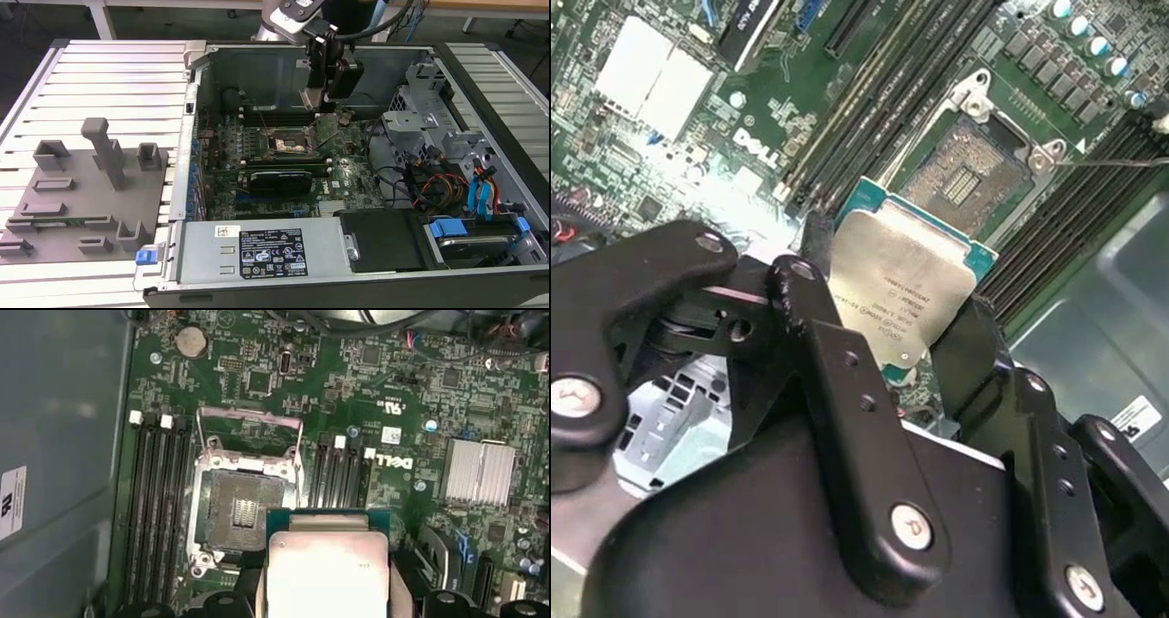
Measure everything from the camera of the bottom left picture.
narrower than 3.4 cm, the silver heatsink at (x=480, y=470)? no
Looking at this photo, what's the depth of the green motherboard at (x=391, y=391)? about 29.6 cm
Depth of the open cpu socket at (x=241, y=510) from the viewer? about 29.6 cm
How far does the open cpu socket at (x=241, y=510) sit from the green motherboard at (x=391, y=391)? about 13.6 cm
